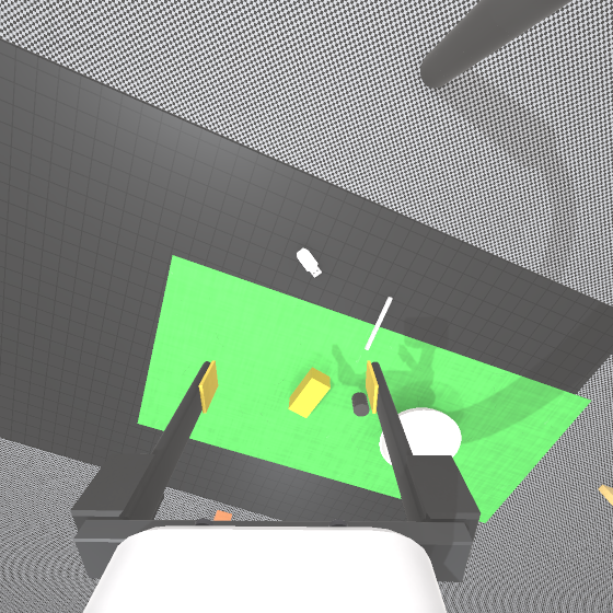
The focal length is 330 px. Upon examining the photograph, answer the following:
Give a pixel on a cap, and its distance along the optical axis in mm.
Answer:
(360, 404), 482 mm

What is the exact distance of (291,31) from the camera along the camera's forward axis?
88.4 centimetres

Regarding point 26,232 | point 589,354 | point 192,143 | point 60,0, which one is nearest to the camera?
point 192,143

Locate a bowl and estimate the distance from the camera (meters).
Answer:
[427, 434], 0.531 meters

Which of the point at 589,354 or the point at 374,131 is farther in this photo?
the point at 374,131

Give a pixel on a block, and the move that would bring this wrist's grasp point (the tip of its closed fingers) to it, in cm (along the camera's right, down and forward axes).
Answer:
(309, 392), offset (1.2, 8.9, 30.4)

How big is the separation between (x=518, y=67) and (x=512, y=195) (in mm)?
338

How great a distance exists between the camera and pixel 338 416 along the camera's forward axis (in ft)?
1.728

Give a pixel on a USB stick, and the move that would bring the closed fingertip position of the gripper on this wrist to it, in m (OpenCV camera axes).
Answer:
(309, 262), offset (0.011, -0.091, 0.250)

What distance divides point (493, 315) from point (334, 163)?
73.1 centimetres

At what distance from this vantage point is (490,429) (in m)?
0.529

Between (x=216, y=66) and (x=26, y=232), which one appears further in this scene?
(x=216, y=66)

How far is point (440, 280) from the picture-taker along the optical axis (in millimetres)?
437

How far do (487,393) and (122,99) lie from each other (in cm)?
61.7

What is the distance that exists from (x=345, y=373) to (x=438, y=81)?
0.830 meters

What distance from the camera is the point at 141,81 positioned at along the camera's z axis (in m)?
0.937

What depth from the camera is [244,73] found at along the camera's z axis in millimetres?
924

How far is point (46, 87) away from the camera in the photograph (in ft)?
1.191

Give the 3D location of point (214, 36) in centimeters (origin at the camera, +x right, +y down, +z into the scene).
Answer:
(-25.0, -73.0, 89.3)

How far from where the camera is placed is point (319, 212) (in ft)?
1.336

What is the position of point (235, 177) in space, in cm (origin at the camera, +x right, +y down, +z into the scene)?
(-8.4, -15.4, 39.4)
